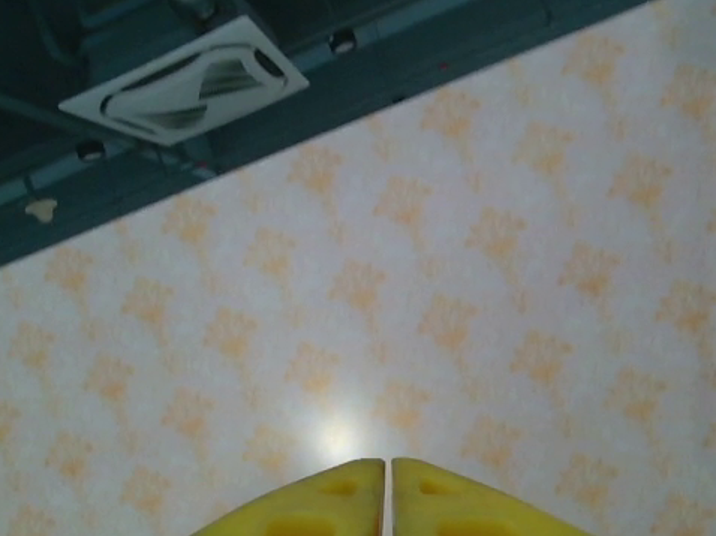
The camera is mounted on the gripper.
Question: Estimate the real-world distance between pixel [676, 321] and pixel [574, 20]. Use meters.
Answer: Around 2.65 m.

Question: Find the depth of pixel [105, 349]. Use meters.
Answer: Around 0.63 m.

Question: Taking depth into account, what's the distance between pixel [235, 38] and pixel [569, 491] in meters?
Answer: Around 2.36 m.

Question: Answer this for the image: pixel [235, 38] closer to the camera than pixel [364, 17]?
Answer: Yes.

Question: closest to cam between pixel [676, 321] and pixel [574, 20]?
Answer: Pixel [676, 321].

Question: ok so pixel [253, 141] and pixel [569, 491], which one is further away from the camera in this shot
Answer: Pixel [253, 141].

